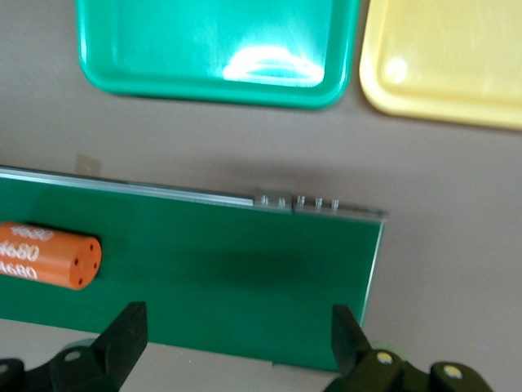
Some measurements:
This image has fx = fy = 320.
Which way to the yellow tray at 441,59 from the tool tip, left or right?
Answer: Right.
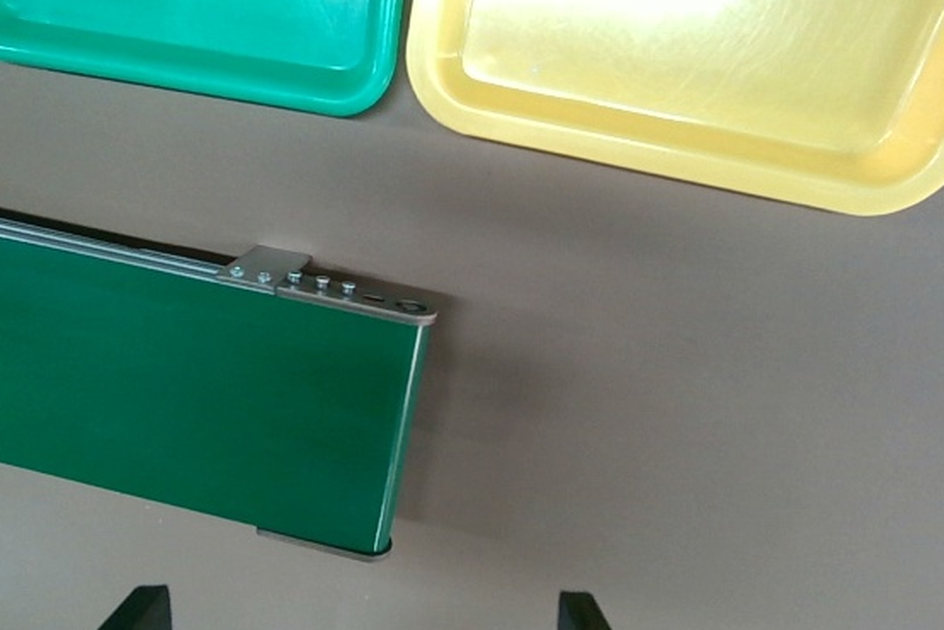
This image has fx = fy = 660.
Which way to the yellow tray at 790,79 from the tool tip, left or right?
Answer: Right.
